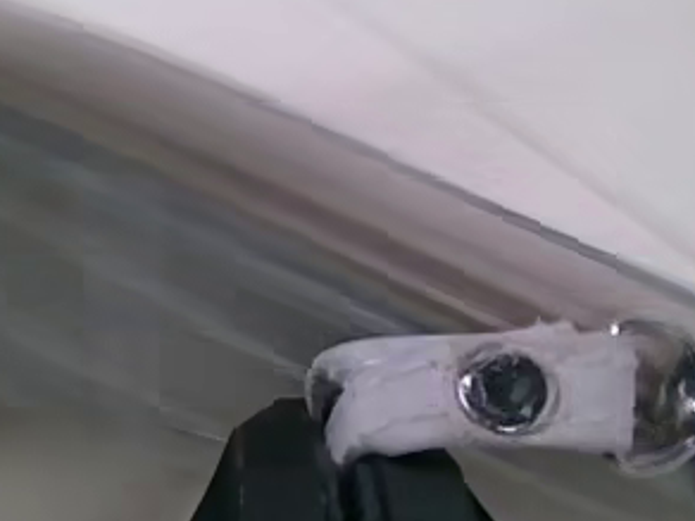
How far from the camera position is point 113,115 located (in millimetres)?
80

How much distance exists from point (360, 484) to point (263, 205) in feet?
0.09

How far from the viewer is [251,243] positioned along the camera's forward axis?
3.35 inches

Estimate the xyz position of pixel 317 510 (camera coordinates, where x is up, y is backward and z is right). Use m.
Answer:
(-0.018, -0.068, -0.002)

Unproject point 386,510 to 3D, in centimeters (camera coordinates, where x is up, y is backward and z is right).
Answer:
(-1.8, -6.9, 0.3)

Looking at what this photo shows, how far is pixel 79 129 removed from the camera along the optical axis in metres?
0.08

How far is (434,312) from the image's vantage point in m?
0.09

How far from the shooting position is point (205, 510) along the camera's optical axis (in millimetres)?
72

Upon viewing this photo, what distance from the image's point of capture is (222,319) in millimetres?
92

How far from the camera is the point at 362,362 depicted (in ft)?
0.26

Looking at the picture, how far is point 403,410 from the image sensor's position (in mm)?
75

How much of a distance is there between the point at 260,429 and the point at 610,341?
29 mm

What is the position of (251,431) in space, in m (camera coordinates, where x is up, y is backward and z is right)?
(-0.014, -0.077, -0.008)

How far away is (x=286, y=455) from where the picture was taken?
0.07m
